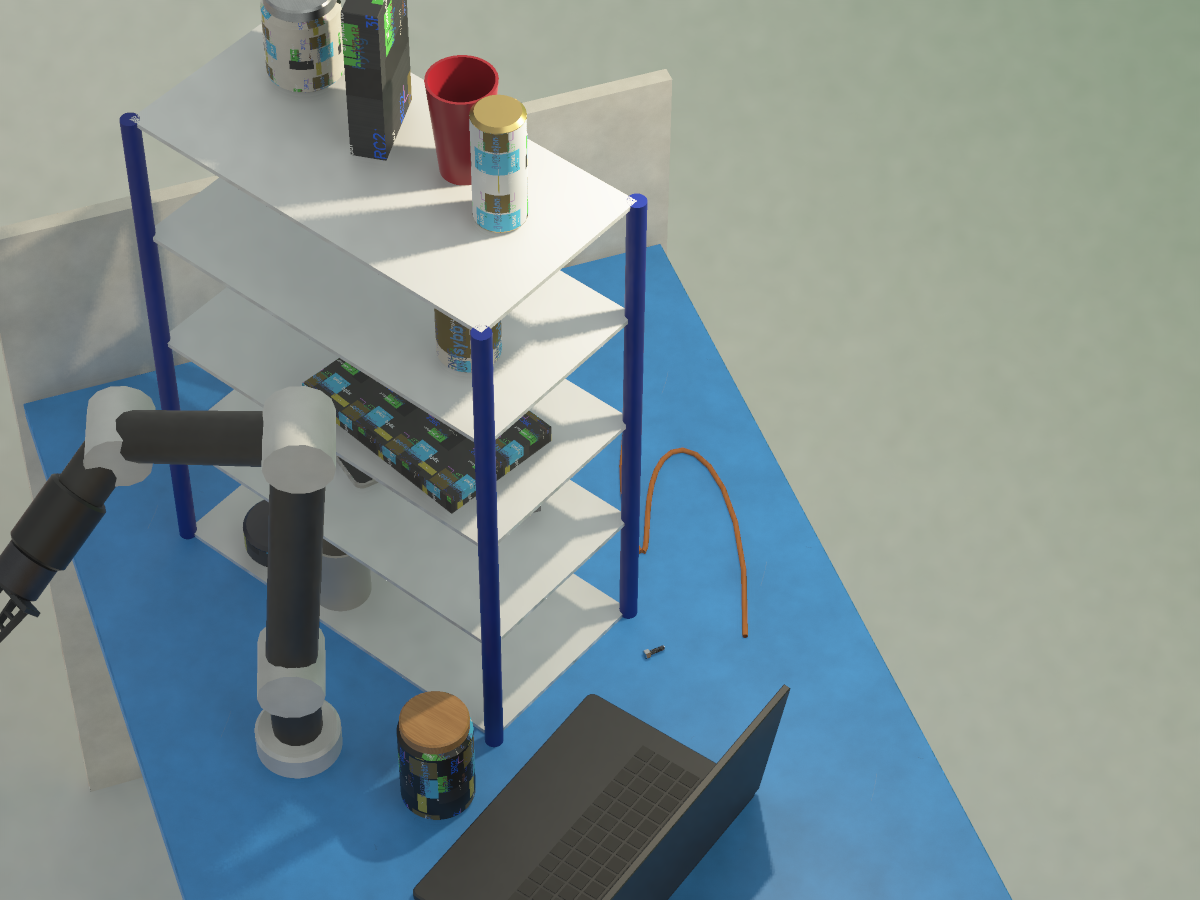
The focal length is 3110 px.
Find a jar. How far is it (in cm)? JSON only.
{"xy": [436, 755], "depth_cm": 316.9}
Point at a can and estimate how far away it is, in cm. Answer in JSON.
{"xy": [499, 163], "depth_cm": 287.3}
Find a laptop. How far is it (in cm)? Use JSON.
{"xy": [604, 812], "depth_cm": 324.6}
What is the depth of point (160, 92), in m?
5.176
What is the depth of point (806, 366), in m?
4.766
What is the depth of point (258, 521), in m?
3.473
